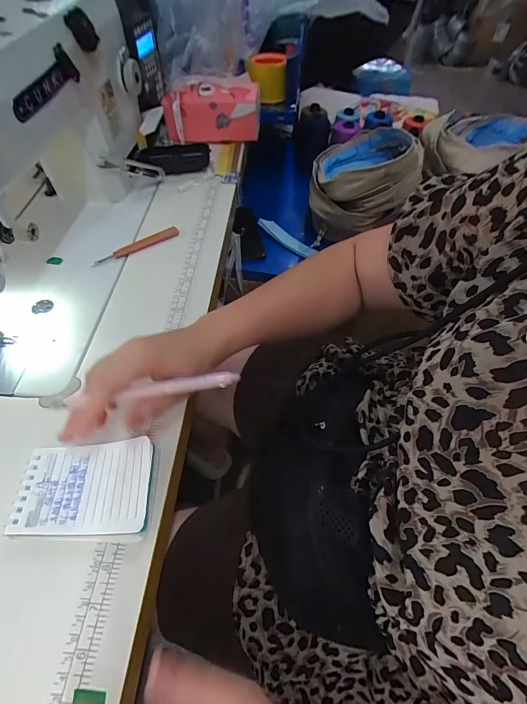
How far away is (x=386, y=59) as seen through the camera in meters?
2.123

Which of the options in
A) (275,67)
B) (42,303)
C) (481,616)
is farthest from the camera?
(275,67)

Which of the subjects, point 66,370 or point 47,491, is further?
point 66,370

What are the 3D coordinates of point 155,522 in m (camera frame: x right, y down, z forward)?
(-0.088, 0.139, 0.298)

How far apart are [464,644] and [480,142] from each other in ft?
2.802

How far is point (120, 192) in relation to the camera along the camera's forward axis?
0.554 meters

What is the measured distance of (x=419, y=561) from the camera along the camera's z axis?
0.748 feet

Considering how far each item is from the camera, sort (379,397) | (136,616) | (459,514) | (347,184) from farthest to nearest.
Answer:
(347,184)
(379,397)
(136,616)
(459,514)

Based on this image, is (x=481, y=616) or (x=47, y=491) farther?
(x=47, y=491)

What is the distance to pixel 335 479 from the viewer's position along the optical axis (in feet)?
1.017

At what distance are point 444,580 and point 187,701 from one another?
0.501ft

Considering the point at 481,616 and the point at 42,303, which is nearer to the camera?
the point at 481,616

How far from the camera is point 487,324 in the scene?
0.772ft

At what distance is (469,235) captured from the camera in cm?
27.9

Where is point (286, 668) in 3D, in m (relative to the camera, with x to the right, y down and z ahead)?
(0.022, 0.308, 0.356)

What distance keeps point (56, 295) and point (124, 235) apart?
202mm

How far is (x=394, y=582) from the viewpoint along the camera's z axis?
9.87 inches

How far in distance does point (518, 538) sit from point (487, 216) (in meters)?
0.213

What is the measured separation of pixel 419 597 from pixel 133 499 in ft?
0.686

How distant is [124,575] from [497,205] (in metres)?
0.385

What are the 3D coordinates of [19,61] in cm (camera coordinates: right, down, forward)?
(-23.5, -28.0, 35.2)

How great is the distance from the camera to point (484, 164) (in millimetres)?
630

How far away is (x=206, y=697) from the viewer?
19.2 cm
